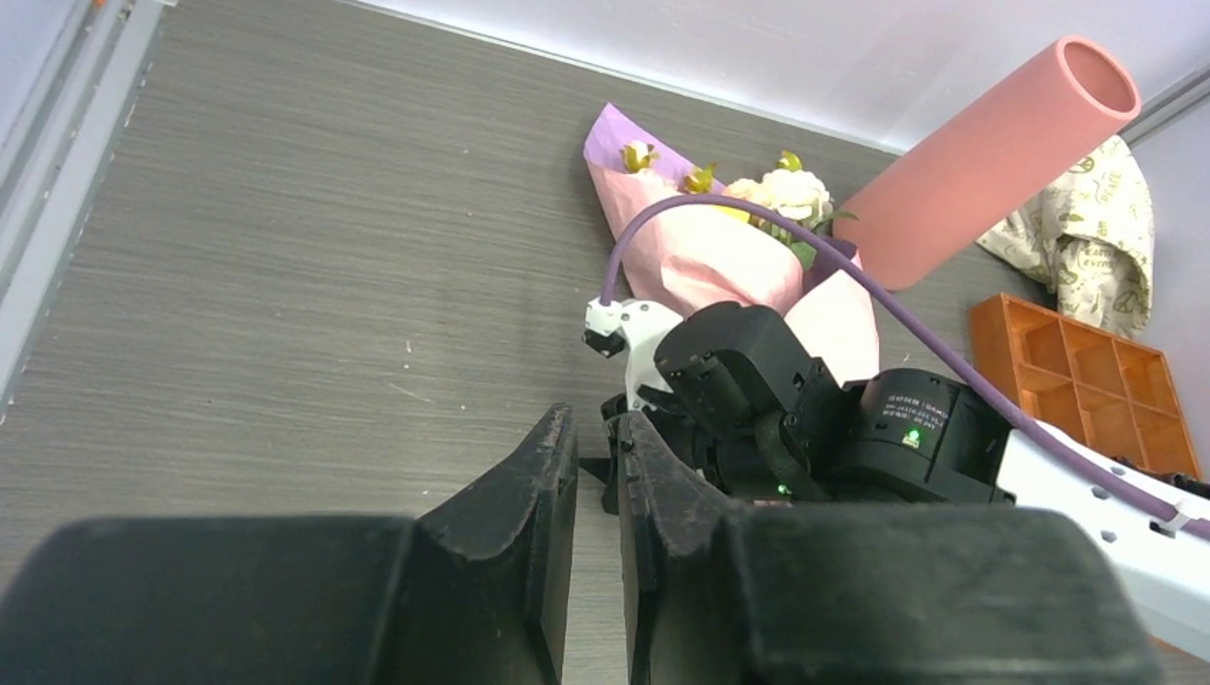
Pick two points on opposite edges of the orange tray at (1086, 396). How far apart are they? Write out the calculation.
Actual size ≈ 27.3 cm
Opposite edges: (974, 343), (1183, 423)
Size in the image = √((1183 - 974)² + (423 - 343)²) = 224 px
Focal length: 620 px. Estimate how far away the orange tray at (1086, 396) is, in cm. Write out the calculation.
Depth = focal length · actual size / size in the image = 620 · 27.3 / 224 = 75.6 cm
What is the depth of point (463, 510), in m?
0.084
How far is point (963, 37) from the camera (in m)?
0.693
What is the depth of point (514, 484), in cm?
9.4
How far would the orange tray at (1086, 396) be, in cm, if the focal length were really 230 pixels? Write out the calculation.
Depth = focal length · actual size / size in the image = 230 · 27.3 / 224 = 28.0 cm
